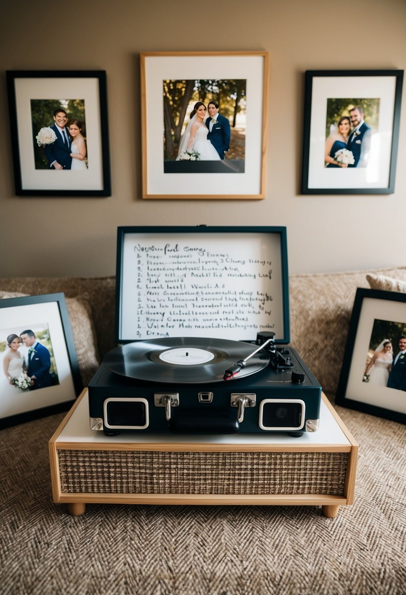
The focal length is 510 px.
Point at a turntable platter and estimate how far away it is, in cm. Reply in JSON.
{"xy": [182, 359], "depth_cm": 85.1}
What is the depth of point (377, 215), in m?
1.257
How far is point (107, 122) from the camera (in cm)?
119.5
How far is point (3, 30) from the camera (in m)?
1.168
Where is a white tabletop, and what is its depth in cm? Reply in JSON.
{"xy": [281, 438], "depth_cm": 77.9}
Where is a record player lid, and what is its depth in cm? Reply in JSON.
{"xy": [201, 283], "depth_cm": 111.9}
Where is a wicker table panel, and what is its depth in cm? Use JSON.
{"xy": [203, 471], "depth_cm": 77.0}
